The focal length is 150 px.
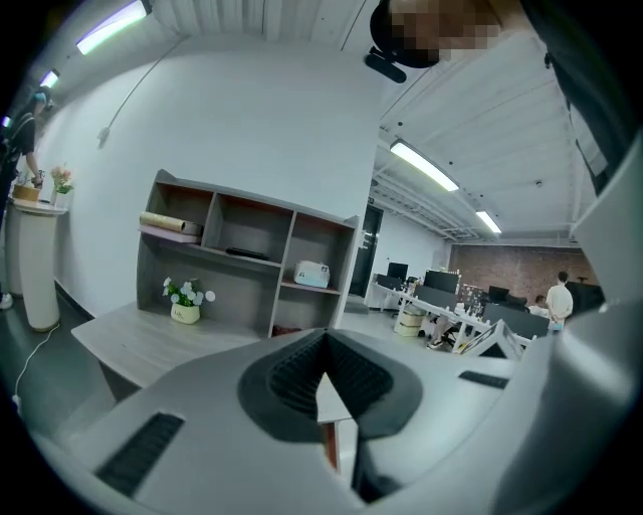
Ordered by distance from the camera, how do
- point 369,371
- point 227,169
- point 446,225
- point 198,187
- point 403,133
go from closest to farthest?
point 369,371, point 198,187, point 227,169, point 403,133, point 446,225

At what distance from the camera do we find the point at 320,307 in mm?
693

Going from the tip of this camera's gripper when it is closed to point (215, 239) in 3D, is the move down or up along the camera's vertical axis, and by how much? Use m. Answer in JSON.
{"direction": "up", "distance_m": 0.126}

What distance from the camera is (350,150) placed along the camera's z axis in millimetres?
689

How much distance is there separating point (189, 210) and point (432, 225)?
4.97 metres

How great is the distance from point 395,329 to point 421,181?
2.80 metres

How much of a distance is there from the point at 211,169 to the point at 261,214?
321 mm

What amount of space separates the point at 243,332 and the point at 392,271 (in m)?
3.21

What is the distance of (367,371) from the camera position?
6.7 cm

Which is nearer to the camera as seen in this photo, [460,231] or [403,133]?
[403,133]

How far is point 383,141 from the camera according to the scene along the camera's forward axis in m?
1.53

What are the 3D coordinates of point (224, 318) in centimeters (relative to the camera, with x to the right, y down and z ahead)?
(-44.6, 27.1, 57.8)

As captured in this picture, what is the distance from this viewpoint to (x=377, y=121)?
0.73 metres

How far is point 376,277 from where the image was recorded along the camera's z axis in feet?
11.51

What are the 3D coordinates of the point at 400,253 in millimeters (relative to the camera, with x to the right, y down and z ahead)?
(2019, -103, 3749)

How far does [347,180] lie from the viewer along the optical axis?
2.281 feet

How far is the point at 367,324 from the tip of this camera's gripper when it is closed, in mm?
2985

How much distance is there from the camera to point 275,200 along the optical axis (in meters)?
0.59

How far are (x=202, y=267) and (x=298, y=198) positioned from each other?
1.694ft

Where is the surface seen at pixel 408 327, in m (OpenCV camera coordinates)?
(1.517, 1.254, 2.375)

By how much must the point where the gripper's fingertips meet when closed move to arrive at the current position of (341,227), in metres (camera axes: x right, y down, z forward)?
(0.063, -0.180, 0.513)

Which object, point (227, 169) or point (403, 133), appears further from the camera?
point (403, 133)

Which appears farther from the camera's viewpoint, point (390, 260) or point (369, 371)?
point (390, 260)

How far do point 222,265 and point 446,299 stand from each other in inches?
99.91

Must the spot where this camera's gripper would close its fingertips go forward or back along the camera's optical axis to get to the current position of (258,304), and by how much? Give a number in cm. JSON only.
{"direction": "forward", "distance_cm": 50.7}

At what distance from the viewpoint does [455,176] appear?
6.099 ft

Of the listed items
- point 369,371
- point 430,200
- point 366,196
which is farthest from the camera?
point 430,200
